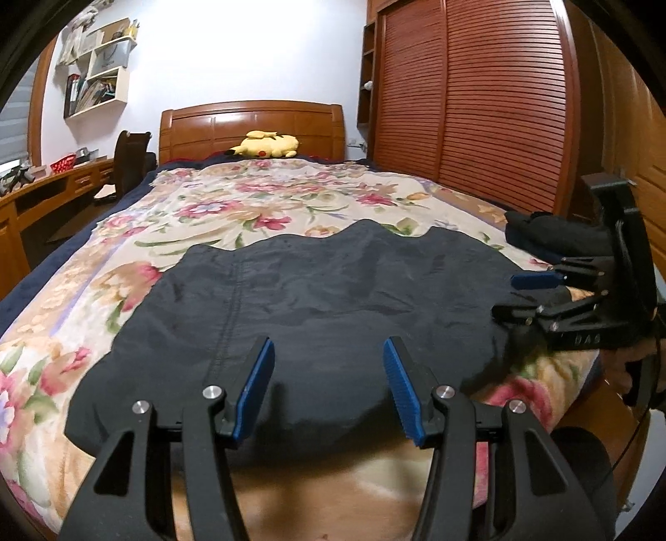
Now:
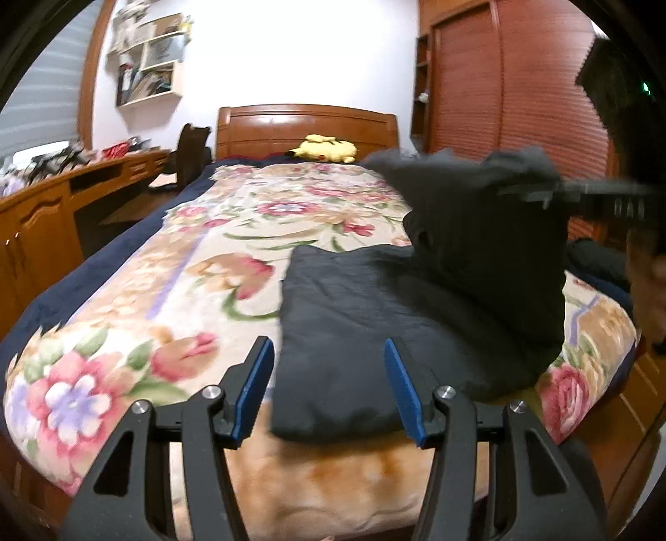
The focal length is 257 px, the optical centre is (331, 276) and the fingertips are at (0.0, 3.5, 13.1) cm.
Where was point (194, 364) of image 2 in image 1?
[66, 379]
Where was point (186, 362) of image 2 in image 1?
[62, 377]
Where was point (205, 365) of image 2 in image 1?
[72, 380]
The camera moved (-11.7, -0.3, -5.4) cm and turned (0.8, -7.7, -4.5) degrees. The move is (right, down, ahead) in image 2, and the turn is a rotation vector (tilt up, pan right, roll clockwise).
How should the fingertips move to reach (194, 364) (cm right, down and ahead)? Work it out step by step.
Same point in image 1: (66, 379)
Lens distortion: too large to triangulate
Depth by eye ≈ 22.3 cm
Right of the camera ≈ -14.0 cm
Down from the camera ≈ 9.0 cm
From the fingertips = (right, down, depth) − fingertips = (-14.0, 9.0, 22.3) − (0.0, 3.5, 13.1) = (-14.0, 5.5, 9.2) cm
Is that point where the fingertips would close? no
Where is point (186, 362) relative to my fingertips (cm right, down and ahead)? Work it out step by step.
Same point in image 1: (62, 377)
Lens distortion: too large to triangulate
Depth by eye ≈ 22.5 cm
Right of the camera ≈ -15.1 cm
Down from the camera ≈ 8.9 cm
From the fingertips = (right, down, depth) − fingertips = (-15.1, 8.9, 22.5) − (0.0, 3.5, 13.1) = (-15.1, 5.4, 9.4) cm
Is that point where the fingertips would close? no
